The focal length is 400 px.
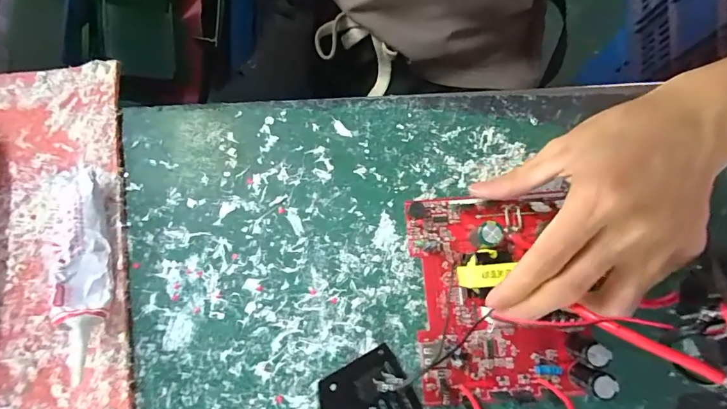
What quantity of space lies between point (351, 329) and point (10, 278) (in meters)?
0.23

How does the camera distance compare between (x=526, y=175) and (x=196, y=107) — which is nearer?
(x=526, y=175)

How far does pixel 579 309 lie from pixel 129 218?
0.931ft

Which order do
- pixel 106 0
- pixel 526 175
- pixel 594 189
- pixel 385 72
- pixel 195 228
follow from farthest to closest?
1. pixel 106 0
2. pixel 385 72
3. pixel 195 228
4. pixel 526 175
5. pixel 594 189

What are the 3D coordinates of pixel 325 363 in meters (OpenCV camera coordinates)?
(-0.025, 0.101, 0.258)

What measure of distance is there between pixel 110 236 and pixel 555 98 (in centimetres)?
32.5

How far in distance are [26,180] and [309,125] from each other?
199 mm

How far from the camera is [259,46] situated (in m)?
1.09

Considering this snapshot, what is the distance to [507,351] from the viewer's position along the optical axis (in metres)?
0.26

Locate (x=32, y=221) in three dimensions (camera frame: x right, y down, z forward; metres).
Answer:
(-0.224, 0.011, 0.263)

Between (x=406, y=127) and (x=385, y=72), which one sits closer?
(x=406, y=127)

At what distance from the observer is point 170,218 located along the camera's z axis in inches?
10.71

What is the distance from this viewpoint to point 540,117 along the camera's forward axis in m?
0.29

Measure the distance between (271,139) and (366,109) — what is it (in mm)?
73

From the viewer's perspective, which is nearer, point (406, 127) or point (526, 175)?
point (526, 175)

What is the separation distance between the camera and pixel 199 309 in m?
0.26

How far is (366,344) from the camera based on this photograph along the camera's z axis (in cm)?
26.0

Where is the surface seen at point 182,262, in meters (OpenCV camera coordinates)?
(-0.122, 0.039, 0.268)

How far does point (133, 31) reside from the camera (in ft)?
2.92

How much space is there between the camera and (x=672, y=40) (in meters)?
0.66

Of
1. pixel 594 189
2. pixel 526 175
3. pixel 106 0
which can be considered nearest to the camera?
pixel 594 189

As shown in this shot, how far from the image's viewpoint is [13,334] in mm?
251

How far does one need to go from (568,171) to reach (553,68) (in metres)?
0.29
